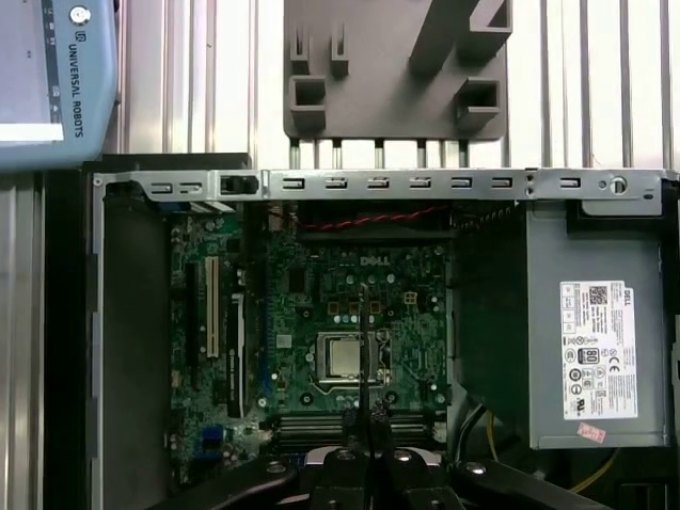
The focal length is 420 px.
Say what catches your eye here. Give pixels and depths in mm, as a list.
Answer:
- printed label [599, 345]: 237 mm

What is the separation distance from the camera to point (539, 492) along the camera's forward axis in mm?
96

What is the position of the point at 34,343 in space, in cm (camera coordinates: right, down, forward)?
(-27.4, 7.9, 37.4)

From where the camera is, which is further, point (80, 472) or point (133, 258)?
point (133, 258)

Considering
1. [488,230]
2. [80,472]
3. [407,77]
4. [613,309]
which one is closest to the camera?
[80,472]

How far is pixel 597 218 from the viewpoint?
0.228 m

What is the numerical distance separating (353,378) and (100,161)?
0.833 feet

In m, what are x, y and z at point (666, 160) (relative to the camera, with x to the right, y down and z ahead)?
(0.312, -0.090, 0.401)

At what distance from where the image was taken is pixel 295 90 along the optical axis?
35.6 centimetres

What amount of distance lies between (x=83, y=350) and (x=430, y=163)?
0.311 meters

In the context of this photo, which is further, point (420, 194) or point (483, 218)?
point (483, 218)

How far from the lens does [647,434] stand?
23.5 cm

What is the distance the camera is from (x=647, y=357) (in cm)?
23.7

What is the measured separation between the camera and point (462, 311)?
0.360 meters

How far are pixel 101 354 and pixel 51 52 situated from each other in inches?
11.34

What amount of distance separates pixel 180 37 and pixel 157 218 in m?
0.177

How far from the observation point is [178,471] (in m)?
0.359

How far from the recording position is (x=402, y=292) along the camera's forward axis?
37.8 cm
